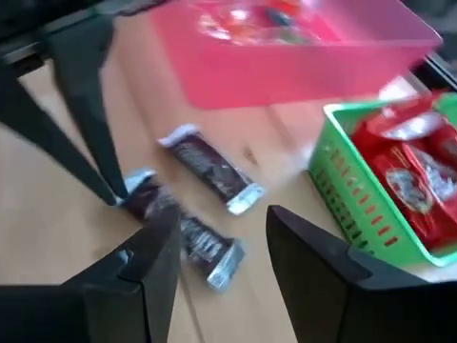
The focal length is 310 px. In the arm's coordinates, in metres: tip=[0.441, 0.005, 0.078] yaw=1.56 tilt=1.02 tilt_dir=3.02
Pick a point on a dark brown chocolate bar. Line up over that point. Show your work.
Dark brown chocolate bar: at (224, 177)
Spot straight below the gripper: (193, 291)
Offset right in the image: about 0.018 m
Offset up in the image: about 0.073 m
Image right, in the arm's axes = (cos(yaw), sin(yaw)) = (cos(1.56), sin(1.56)) = (0.011, 1.000)
Image up, in the arm's axes = (-sin(yaw), cos(yaw)) = (-1.000, 0.011)
Move = offset right * image right + offset up * image up = 0.018 * (0.011, 1.000) + 0.073 * (-1.000, 0.011) = (-0.073, 0.019) m
Target = tip + move = (0.441, 0.005) + (-0.073, 0.019) = (0.368, 0.024) m
Distance to move = sqrt((-0.073)^2 + 0.019^2) = 0.075 m
Lined up before moving (within 0.02 m)? 0.075 >= 0.02, so no
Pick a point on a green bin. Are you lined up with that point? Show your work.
Green bin: at (373, 224)
Spot straight below the gripper: (193, 291)
Offset right in the image: about 0.106 m
Offset up in the image: about 0.036 m
Image right, in the arm's axes = (cos(yaw), sin(yaw)) = (cos(1.56), sin(1.56)) = (0.011, 1.000)
Image up, in the arm's axes = (-sin(yaw), cos(yaw)) = (-1.000, 0.011)
Move = offset right * image right + offset up * image up = 0.106 * (0.011, 1.000) + 0.036 * (-1.000, 0.011) = (-0.035, 0.106) m
Target = tip + move = (0.441, 0.005) + (-0.035, 0.106) = (0.406, 0.111) m
Distance to move = sqrt((-0.035)^2 + 0.106^2) = 0.112 m
Lined up (within 0.02 m)? 0.112 >= 0.02, so no
